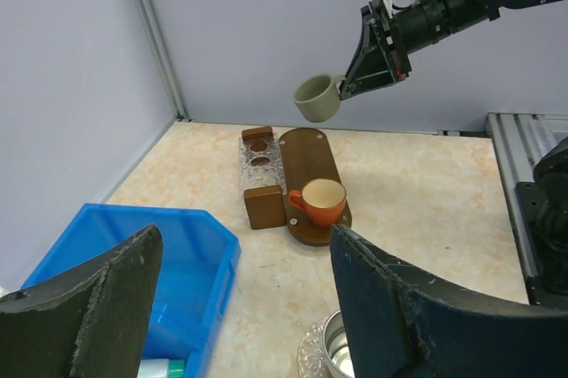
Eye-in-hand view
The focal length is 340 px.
Which way to the blue bin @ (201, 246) from the tool tip, left or right? left
Is the cup @ (319, 200) rightward of where the gripper currently is? yes
The cup @ (319, 200): how far in front of the fingers, along the direction the hand points? Use centimeters. Leave out the unit. 22.0
